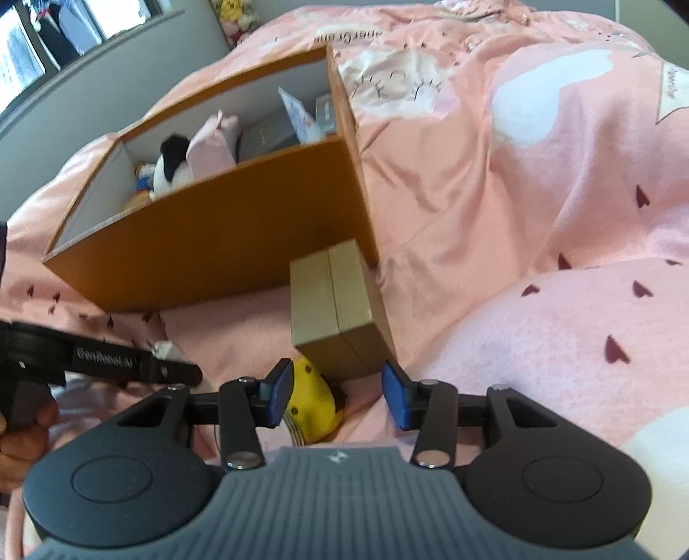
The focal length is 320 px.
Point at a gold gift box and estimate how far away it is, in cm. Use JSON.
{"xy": [339, 306], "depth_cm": 16.4}
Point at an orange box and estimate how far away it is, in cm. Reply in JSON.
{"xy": [207, 241], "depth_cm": 21.2}
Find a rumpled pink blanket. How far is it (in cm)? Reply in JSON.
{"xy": [516, 216], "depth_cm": 21.6}
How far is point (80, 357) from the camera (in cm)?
11.7
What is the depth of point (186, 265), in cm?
23.2
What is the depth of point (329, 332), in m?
0.158
